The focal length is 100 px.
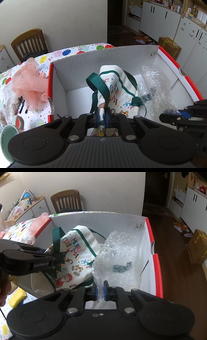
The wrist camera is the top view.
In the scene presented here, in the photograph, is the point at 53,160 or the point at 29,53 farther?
the point at 29,53

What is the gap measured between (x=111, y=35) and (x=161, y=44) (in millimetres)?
1189

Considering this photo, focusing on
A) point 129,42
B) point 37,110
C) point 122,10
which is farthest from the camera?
point 122,10

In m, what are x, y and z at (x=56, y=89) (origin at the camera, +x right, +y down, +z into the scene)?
(-0.087, 0.007, 0.168)

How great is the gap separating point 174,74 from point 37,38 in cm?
111.9

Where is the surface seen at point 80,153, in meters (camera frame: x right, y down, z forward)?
(-0.012, 0.038, 0.043)

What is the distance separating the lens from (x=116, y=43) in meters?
1.836

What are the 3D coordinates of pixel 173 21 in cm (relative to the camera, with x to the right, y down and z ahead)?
(120.5, -109.9, 101.7)

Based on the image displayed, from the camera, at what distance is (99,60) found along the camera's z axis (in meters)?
0.212

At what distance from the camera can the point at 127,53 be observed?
21.8 cm

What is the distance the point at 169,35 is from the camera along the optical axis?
1252 mm

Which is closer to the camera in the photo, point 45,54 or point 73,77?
point 73,77

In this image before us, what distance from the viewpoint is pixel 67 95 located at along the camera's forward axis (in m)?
0.248

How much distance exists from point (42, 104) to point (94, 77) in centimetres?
18.6

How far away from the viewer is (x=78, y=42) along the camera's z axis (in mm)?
1056

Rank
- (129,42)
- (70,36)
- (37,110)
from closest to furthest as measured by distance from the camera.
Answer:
1. (37,110)
2. (70,36)
3. (129,42)

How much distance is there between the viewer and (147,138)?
0.177 ft

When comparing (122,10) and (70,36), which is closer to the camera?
(70,36)

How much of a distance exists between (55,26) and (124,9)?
2.259m

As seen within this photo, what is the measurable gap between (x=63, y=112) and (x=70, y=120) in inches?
4.00

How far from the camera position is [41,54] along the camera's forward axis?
2.604 feet

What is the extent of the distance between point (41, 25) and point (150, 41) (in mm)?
2127

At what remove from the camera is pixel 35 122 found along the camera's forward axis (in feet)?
0.654
